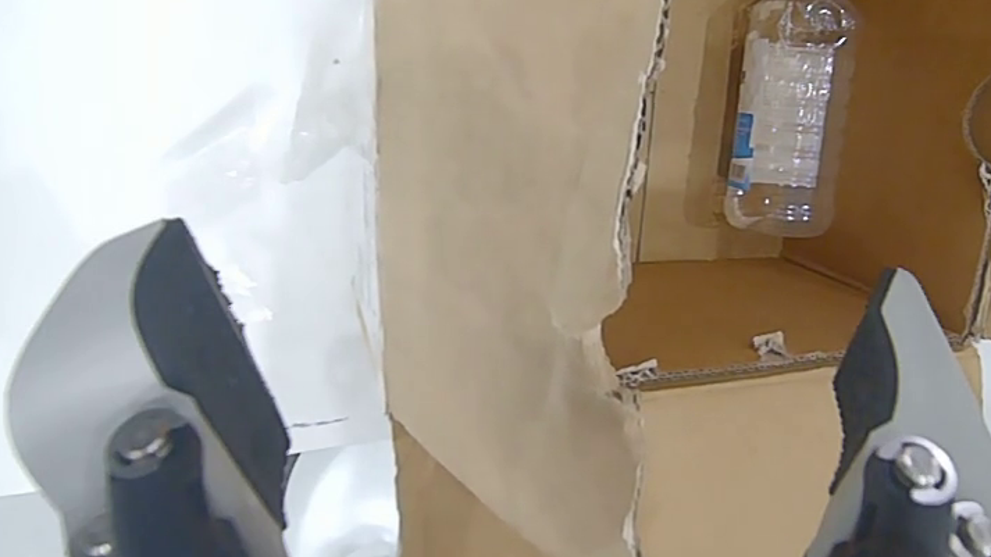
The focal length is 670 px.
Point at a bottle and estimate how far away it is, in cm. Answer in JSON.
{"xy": [801, 29], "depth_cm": 38.3}
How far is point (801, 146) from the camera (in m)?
0.400
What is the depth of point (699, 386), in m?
0.280
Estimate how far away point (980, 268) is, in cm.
34.2
